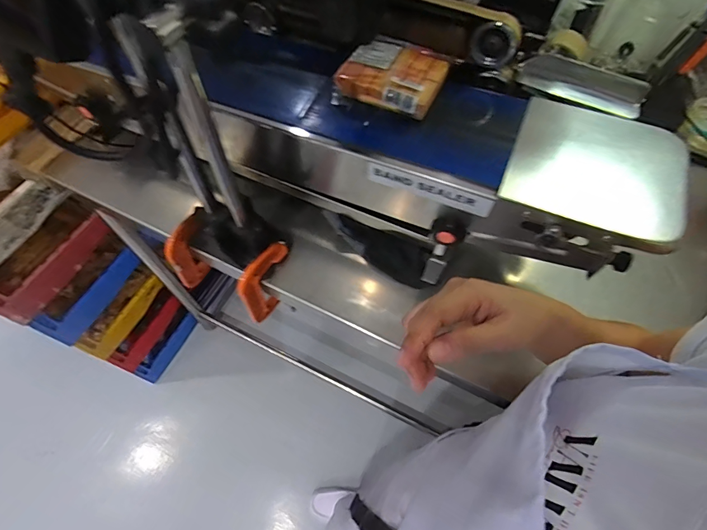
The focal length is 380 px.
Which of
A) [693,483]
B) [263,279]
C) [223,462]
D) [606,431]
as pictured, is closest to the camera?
[693,483]

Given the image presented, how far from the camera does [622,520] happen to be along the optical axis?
173mm

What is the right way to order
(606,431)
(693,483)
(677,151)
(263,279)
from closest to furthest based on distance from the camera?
(693,483)
(606,431)
(677,151)
(263,279)

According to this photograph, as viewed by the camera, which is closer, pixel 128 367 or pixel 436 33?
pixel 436 33

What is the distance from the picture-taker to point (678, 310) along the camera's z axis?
0.503 metres

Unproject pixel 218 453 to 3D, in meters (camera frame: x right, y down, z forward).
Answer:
(-0.425, 0.595, 1.186)

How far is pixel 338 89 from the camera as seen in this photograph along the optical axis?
0.408 meters

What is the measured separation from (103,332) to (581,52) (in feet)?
3.911

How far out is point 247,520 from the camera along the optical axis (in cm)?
111.0

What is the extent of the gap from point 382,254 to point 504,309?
283 mm

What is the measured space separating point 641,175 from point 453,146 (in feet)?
0.616

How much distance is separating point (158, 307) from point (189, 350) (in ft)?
0.668

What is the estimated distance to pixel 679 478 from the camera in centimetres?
17.1

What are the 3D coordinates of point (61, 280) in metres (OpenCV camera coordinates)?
(-0.592, 0.031, 0.760)

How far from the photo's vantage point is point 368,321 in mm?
476

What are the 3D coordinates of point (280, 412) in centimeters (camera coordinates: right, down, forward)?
(-24.1, 48.6, 123.8)

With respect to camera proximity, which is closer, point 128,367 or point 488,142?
point 488,142

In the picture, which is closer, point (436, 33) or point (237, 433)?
point (436, 33)

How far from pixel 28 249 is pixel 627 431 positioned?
92.3cm

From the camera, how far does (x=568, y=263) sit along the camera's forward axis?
0.379m

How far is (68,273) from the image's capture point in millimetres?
774

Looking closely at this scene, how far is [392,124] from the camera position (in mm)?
400

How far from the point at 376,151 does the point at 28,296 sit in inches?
29.06
